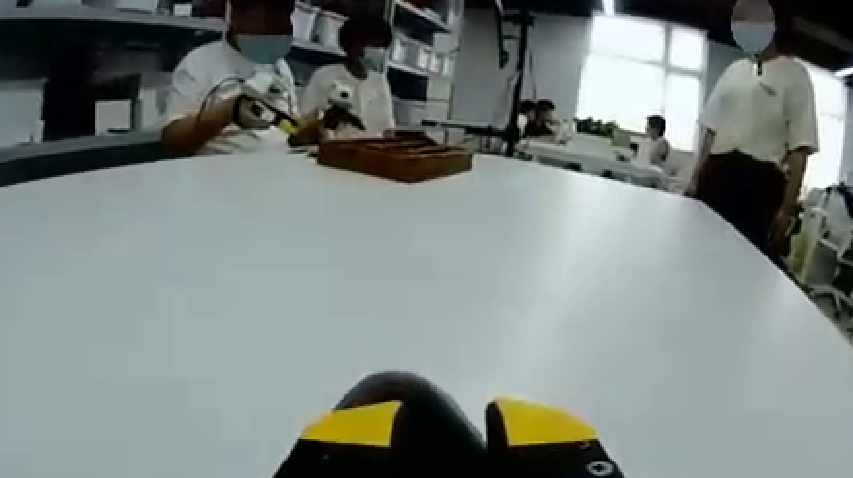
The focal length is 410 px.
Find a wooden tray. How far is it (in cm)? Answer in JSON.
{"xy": [405, 156], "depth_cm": 80.4}
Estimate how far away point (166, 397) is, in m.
0.16
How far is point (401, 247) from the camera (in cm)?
43.7
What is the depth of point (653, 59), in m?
4.57
